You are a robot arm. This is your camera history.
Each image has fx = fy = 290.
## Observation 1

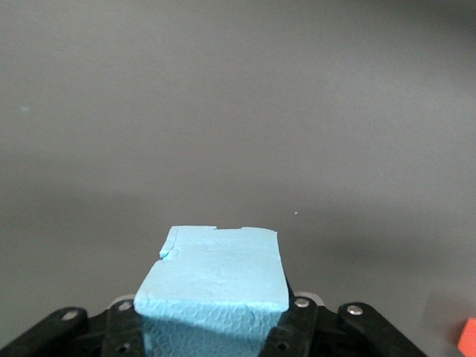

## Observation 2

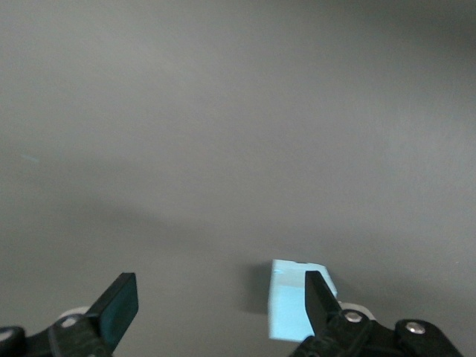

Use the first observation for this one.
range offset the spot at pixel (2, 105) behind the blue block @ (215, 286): 0.27m
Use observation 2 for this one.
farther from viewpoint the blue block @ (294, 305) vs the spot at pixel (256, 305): The spot at pixel (256, 305)
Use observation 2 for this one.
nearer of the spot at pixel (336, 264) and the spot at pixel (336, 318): The spot at pixel (336, 318)
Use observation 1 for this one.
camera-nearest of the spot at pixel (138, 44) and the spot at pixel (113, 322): The spot at pixel (113, 322)
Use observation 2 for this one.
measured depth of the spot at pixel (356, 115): 0.31m
